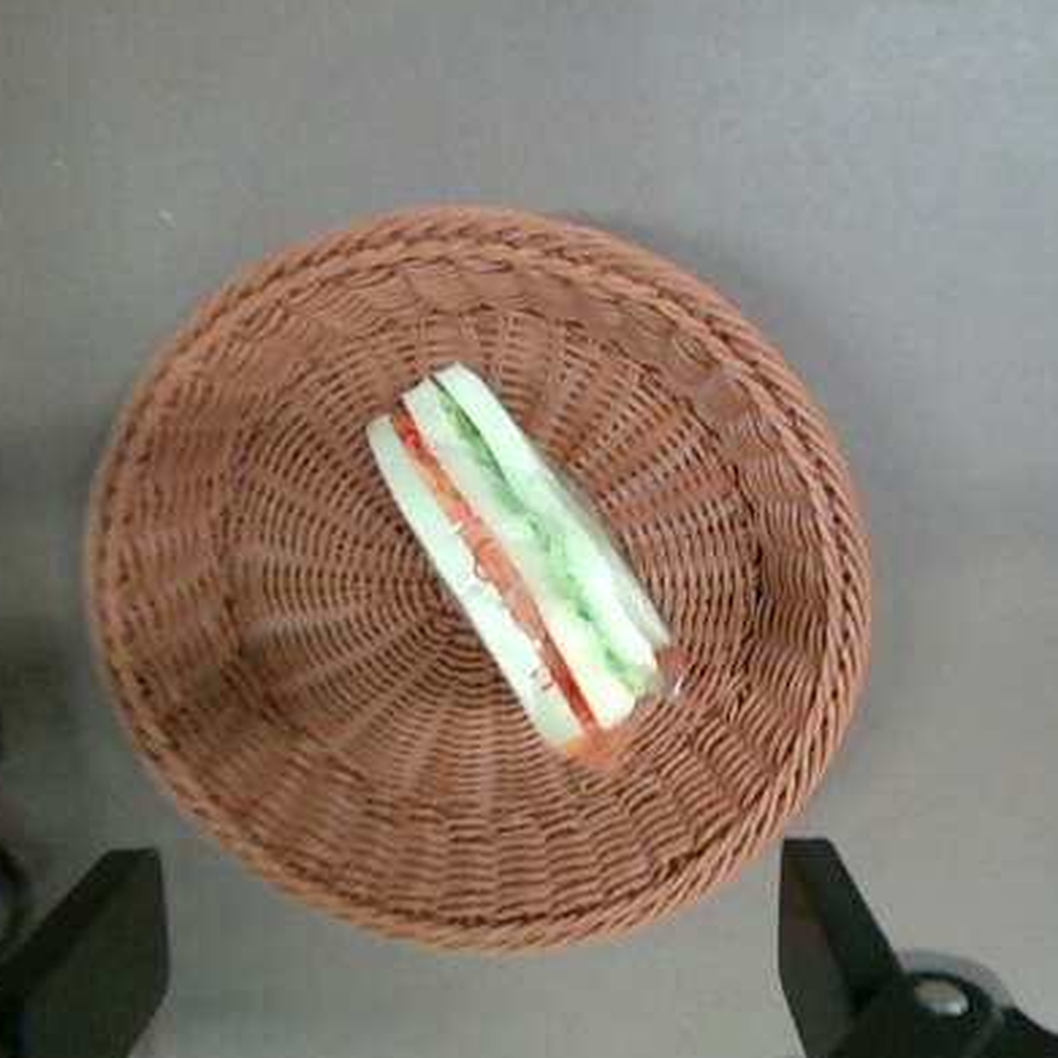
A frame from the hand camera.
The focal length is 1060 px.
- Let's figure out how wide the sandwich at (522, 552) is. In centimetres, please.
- 5.3 centimetres
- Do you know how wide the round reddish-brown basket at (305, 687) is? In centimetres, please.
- 29.0 centimetres
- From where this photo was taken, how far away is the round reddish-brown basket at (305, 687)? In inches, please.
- 17.6 inches
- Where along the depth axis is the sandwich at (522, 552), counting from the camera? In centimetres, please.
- 34.7 centimetres
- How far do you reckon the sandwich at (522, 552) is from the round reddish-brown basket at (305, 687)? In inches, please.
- 6.2 inches
